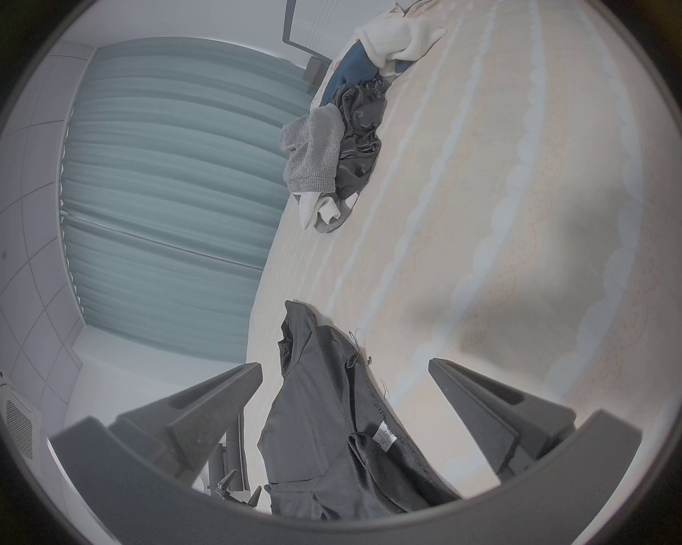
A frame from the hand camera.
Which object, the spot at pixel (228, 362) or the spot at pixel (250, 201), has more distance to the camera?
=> the spot at pixel (228, 362)
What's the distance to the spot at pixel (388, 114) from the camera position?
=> 25.5 centimetres
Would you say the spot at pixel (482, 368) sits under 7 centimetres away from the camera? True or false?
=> false
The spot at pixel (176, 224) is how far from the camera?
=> 119.0 centimetres
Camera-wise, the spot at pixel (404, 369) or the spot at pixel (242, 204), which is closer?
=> the spot at pixel (404, 369)
